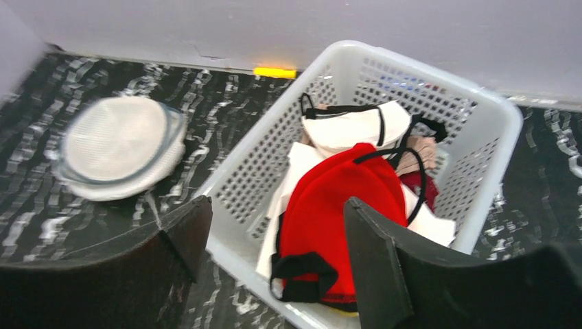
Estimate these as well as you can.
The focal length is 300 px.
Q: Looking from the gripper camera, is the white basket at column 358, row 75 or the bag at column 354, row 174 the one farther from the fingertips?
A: the white basket
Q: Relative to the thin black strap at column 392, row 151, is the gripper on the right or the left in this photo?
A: left
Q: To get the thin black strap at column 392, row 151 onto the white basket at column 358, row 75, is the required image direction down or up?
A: up
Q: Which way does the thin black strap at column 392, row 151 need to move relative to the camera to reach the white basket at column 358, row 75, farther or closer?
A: farther
